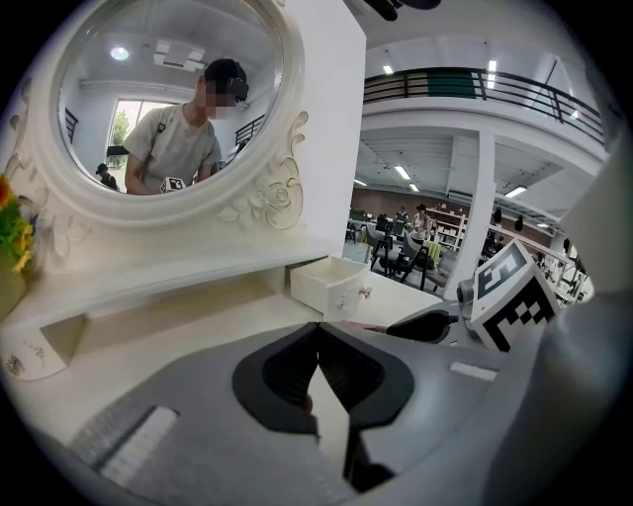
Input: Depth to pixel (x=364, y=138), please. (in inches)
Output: 99.3 inches
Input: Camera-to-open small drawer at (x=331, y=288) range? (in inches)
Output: 8.1 inches
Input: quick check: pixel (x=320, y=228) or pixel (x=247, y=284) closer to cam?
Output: pixel (x=247, y=284)
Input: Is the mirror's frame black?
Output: No, the mirror's frame is white.
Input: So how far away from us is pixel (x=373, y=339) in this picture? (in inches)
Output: 2.8 inches
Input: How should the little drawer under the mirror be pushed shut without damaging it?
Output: Push gently and evenly on the middle of its front, keeping it straight so it doesn't jam.
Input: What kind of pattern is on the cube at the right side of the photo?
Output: It has a black-and-white pattern of blocky squares, like a printed marker.
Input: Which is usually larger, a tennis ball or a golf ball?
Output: A tennis ball
